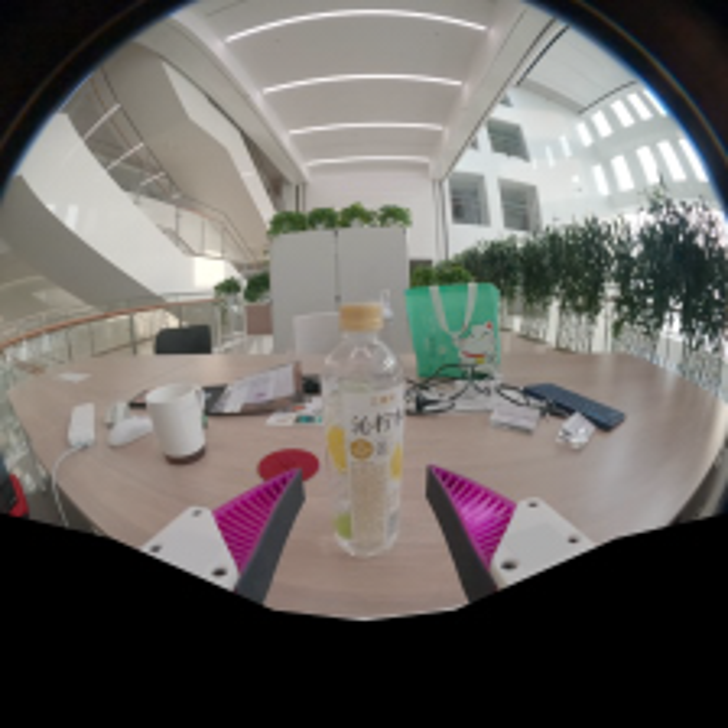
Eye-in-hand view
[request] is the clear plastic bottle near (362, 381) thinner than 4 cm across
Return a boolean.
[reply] False
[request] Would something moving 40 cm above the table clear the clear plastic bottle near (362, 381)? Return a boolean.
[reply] True
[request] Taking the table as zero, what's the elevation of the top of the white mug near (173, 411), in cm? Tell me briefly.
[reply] Its top is 10.6 cm up.
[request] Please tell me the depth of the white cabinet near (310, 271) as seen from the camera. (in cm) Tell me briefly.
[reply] Around 304.2 cm.
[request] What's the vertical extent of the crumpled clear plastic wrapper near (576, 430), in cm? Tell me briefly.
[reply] I'd say 2.3 cm.
